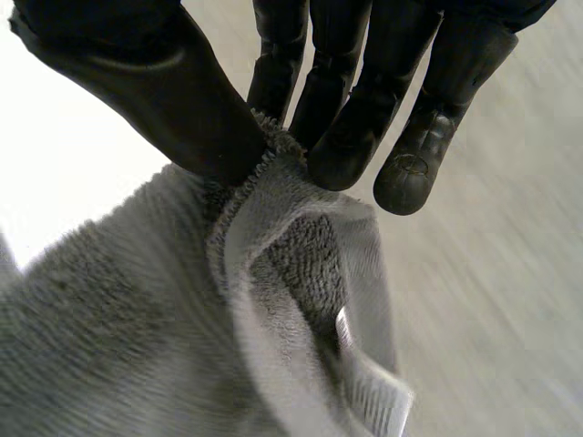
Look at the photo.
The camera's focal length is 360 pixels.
distance from camera to the spot at pixel <484, 340> (m):
0.514
the spot at pixel <579, 266> z distance from camera (m):
0.480
the spot at pixel <411, 377> z-depth (m):
0.545
the spot at pixel <569, 202> camera depth (m):
0.485
